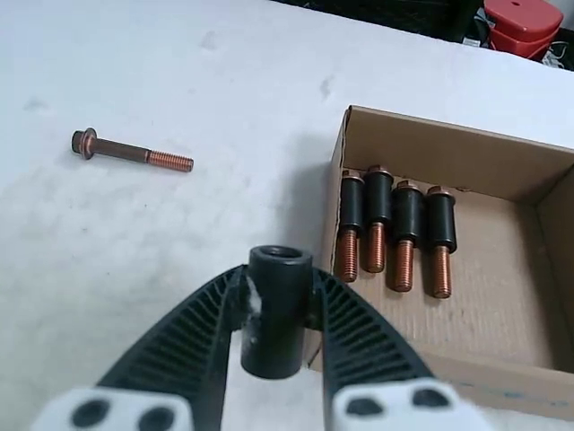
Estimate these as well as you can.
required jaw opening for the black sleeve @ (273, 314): 2cm
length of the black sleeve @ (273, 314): 4cm
